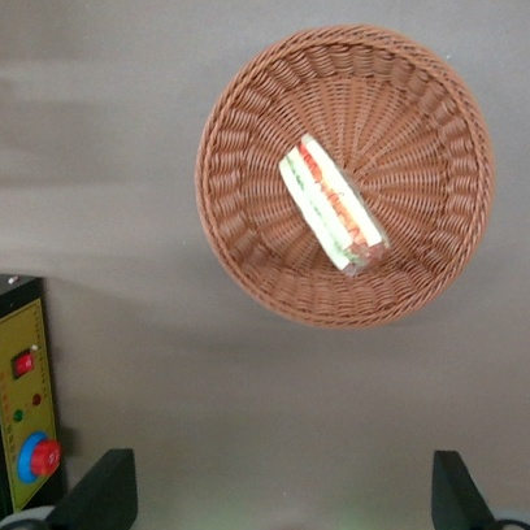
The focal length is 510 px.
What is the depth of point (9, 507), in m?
0.554
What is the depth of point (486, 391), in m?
0.617
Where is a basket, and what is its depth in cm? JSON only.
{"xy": [395, 117], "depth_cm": 50.8}
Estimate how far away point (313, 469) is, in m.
0.659
